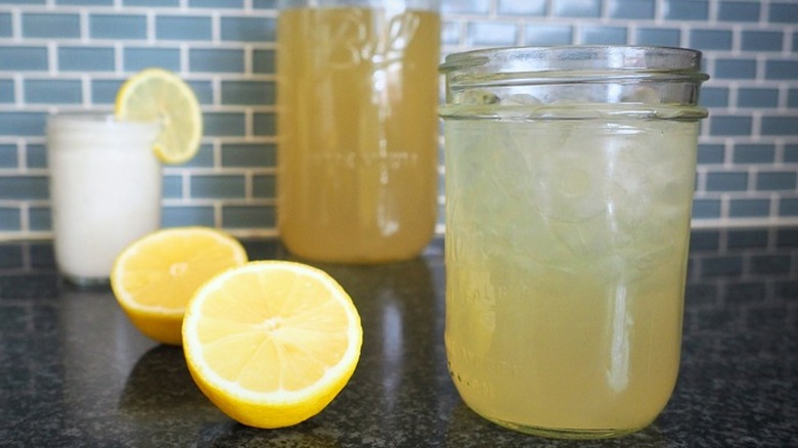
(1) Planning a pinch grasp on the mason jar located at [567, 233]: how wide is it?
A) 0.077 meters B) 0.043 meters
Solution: A
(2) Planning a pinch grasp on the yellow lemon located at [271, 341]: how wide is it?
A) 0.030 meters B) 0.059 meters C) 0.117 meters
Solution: B
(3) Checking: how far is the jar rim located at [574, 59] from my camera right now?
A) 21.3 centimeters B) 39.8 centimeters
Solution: B
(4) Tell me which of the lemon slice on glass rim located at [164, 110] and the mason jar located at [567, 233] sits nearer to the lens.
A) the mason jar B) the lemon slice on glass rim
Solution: A
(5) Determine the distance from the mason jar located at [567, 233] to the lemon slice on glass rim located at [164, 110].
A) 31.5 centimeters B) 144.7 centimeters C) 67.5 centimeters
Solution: A
